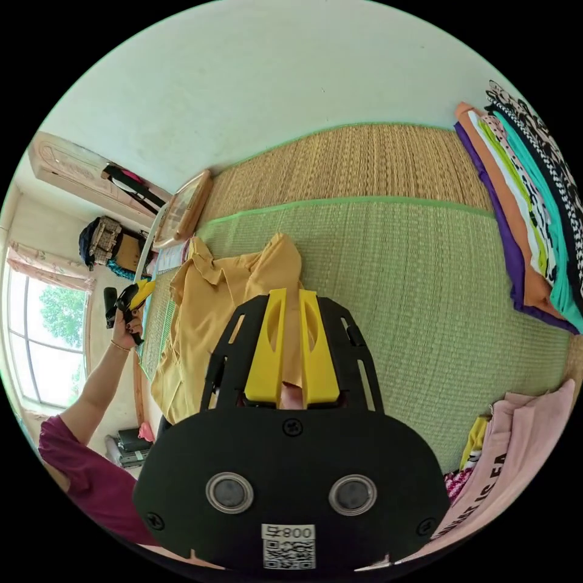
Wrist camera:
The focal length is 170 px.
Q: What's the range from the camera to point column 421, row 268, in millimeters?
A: 220 mm
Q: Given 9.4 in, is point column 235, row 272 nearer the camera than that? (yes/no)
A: no
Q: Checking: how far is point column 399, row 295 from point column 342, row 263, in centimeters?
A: 10.9 cm
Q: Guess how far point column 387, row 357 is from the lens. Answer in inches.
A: 8.7 in
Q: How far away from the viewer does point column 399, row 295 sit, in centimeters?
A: 23.1 cm
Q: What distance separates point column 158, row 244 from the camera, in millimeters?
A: 645 mm
